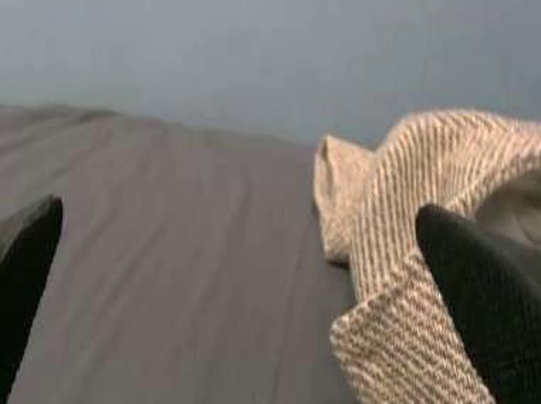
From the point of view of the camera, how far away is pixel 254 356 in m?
0.35

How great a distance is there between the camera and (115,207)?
1.559 ft

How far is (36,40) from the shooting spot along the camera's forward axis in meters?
0.75

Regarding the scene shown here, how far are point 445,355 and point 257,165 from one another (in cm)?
37.0

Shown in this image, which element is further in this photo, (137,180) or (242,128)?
(242,128)

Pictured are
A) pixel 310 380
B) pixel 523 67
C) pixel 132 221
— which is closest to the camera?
pixel 310 380

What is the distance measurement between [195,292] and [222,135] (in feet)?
1.02

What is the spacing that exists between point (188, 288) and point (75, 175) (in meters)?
0.22

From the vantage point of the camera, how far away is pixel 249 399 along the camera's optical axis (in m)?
0.32

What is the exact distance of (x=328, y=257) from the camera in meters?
0.43

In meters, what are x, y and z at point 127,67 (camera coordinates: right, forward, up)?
(-0.238, 0.741, 0.167)

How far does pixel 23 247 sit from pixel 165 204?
39.8cm

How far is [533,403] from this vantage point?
3.76 inches

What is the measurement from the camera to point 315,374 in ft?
1.11

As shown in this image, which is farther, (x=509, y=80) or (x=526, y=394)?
(x=509, y=80)

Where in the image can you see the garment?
(406, 216)

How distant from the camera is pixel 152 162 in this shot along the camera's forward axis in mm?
576

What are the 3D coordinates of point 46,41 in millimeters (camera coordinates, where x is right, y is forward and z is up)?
(-386, 749, 208)
